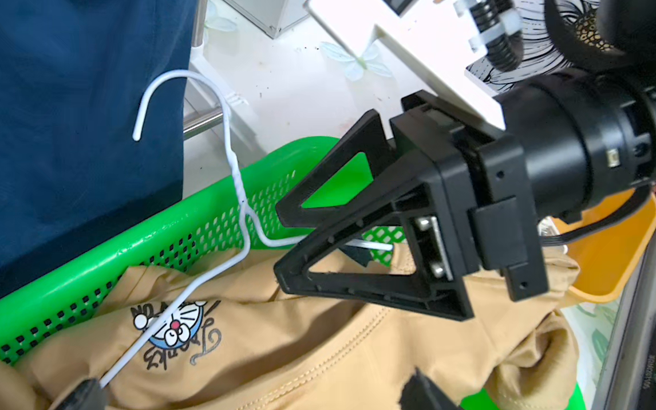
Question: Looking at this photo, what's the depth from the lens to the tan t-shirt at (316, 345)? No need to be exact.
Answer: 23 cm.

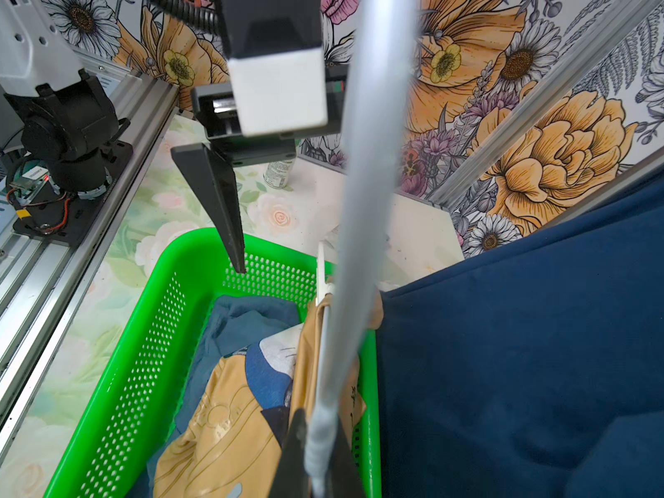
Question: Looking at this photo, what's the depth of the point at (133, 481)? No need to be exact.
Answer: 25 cm.

